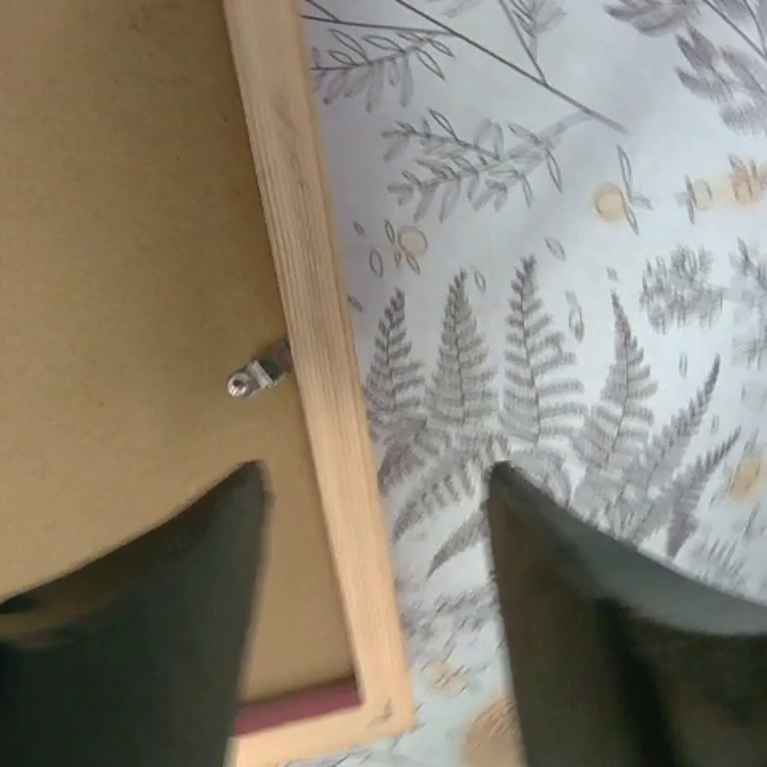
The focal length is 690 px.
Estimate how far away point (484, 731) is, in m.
0.247
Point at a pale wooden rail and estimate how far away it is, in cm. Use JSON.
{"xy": [325, 400], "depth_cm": 18.0}
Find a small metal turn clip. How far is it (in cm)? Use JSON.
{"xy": [256, 376], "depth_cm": 18.2}
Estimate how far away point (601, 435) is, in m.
0.212
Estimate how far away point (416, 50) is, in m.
0.165
